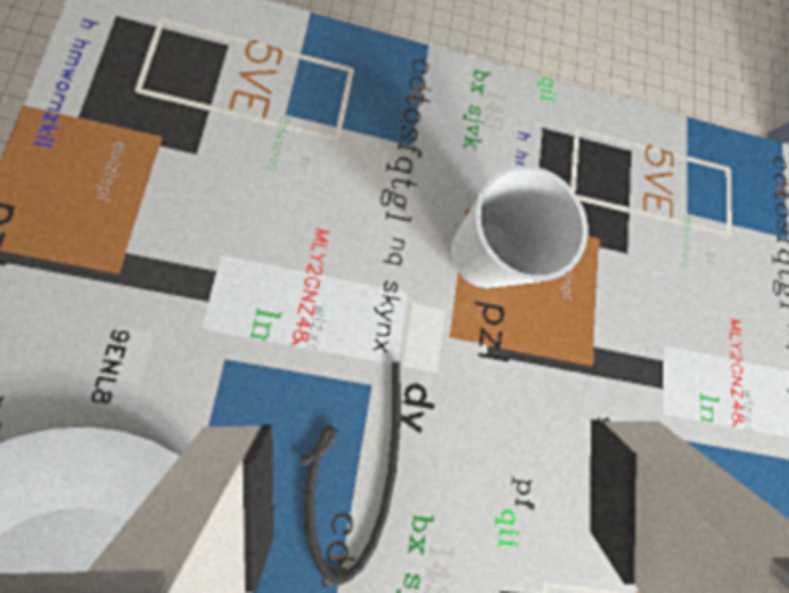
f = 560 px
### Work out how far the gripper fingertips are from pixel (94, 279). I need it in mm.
My estimate: 340mm.

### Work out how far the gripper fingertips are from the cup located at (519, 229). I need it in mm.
My estimate: 337mm.

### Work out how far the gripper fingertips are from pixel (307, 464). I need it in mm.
My estimate: 287mm.

